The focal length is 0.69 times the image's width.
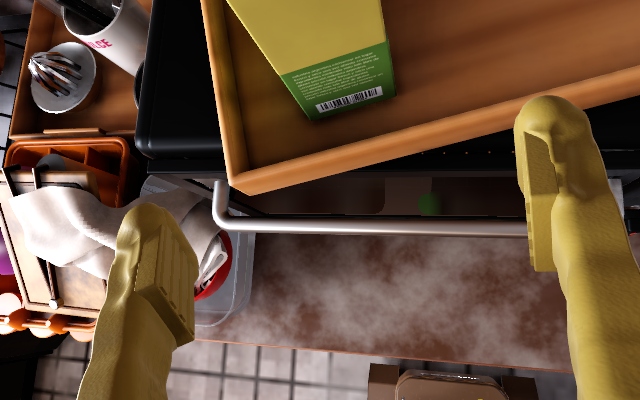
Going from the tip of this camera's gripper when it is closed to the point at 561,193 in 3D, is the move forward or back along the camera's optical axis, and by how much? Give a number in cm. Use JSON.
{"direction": "back", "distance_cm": 4.7}

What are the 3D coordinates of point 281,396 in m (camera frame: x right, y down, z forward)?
(-0.128, 0.653, 1.484)

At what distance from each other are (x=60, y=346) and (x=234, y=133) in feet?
5.917

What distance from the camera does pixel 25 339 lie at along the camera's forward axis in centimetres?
151.1

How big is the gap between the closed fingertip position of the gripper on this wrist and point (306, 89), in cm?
13.8

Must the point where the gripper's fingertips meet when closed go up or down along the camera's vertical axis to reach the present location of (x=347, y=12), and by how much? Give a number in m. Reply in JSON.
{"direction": "up", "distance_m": 0.080}

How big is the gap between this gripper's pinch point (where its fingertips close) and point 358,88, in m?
0.150

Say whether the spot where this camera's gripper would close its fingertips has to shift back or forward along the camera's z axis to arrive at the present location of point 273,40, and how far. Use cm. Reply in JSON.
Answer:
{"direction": "forward", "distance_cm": 6.9}

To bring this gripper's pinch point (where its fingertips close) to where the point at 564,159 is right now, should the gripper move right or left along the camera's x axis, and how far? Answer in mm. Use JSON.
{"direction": "right", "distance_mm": 48}

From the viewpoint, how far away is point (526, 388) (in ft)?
4.036

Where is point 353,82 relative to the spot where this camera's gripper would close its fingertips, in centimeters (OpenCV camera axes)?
(1.4, -6.6, 12.6)

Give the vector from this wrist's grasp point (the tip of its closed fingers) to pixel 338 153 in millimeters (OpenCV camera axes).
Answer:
(5, -25, 130)

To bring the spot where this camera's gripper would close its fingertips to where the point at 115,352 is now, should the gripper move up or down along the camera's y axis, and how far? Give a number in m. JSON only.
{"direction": "down", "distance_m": 0.034}

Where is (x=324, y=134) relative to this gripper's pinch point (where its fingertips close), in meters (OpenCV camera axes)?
(-0.003, -0.042, 0.164)

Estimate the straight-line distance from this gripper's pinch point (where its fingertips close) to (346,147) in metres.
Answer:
0.133

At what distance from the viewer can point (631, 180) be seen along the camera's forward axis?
0.296 meters

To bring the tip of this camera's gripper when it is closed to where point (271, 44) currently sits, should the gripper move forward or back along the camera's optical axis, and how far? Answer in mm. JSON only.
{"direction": "forward", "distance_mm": 72}

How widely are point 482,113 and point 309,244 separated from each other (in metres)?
0.391

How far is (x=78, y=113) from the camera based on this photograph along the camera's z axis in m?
0.736

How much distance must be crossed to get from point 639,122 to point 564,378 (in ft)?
4.265
